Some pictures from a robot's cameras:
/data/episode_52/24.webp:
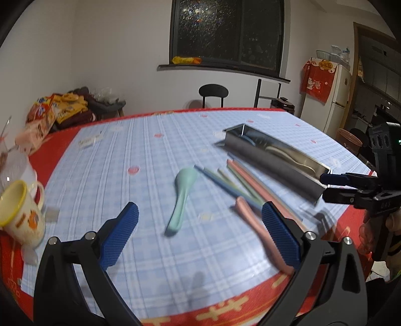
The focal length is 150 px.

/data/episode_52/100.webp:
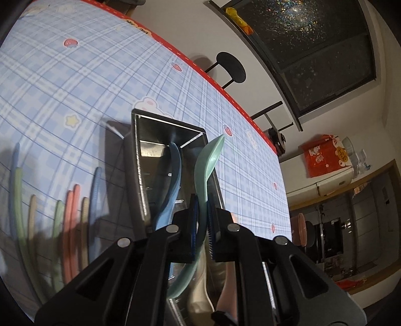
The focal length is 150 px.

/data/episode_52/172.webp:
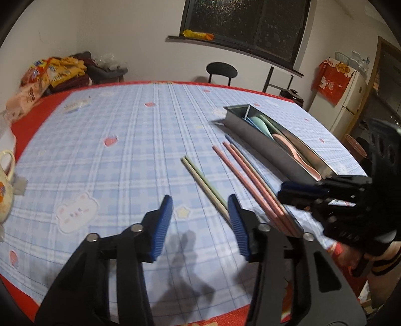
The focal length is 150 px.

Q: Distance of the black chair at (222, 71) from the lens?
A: 1.045 m
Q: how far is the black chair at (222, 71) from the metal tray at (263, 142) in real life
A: 1.021 m
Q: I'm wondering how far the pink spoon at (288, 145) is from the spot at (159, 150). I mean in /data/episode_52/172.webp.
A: 0.247 m
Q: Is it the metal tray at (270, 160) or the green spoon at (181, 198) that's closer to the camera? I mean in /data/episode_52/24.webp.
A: The green spoon
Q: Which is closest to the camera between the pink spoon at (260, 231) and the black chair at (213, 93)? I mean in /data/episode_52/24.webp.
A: The pink spoon
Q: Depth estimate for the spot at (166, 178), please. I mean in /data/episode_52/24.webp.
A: 0.286 m
